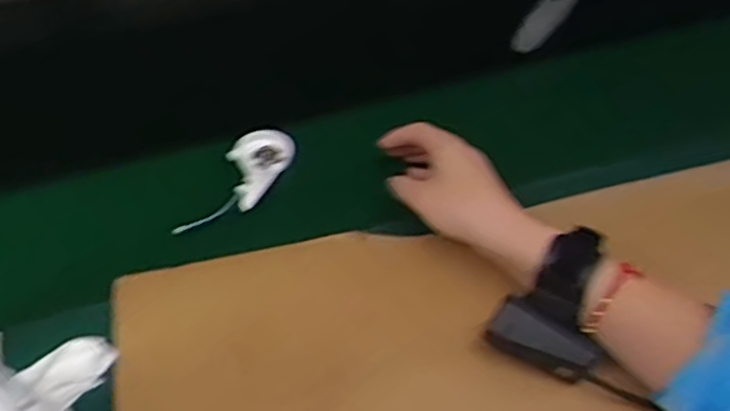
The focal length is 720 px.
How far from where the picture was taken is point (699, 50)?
0.826m

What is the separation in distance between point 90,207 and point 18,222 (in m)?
0.060

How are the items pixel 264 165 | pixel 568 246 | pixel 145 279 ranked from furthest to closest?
pixel 264 165 > pixel 145 279 > pixel 568 246

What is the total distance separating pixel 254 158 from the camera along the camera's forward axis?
0.633m

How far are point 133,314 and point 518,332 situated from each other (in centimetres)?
27.2

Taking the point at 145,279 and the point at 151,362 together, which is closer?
the point at 151,362

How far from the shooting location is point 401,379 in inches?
19.74

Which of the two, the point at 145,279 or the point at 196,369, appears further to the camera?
the point at 145,279

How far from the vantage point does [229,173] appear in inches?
24.20

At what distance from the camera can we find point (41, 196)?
2.033 feet

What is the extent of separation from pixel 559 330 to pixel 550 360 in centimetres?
2.1

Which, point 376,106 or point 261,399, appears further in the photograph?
point 376,106

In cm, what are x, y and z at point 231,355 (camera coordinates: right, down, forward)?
(-9.2, 10.4, 50.1)

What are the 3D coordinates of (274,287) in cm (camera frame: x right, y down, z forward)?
(-6.8, 6.2, 53.9)

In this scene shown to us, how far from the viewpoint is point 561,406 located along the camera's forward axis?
19.09 inches

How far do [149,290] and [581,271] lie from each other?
1.019 ft

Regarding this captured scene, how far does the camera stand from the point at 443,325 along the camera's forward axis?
52.7cm

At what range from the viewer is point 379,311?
0.535 meters

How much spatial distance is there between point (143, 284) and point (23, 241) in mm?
142

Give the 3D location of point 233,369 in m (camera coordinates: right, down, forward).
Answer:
(-0.091, 0.113, 0.496)

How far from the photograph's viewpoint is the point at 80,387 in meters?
0.504

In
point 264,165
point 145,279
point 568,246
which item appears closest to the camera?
point 568,246

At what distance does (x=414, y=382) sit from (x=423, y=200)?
131 mm
